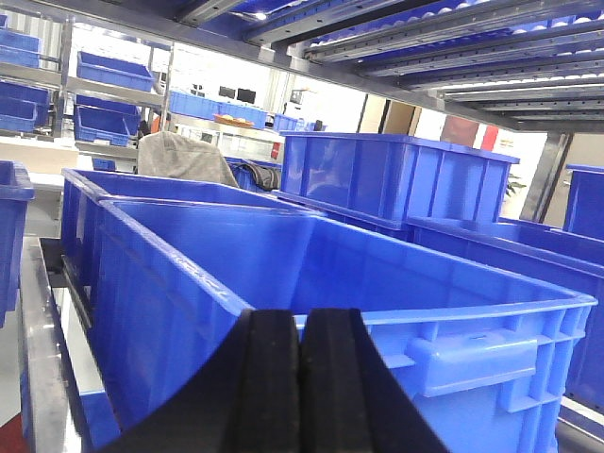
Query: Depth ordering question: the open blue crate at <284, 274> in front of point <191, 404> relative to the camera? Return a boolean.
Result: false
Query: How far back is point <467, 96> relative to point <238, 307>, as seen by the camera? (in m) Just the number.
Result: 1.202
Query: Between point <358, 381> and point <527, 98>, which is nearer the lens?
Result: point <358, 381>
